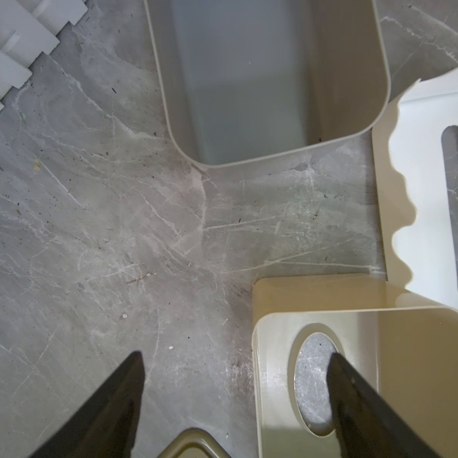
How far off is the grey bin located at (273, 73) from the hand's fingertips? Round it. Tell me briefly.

My estimate: 22 centimetres.

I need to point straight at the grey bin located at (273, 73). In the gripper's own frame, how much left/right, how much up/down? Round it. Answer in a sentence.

Go 4 centimetres right and 10 centimetres up.

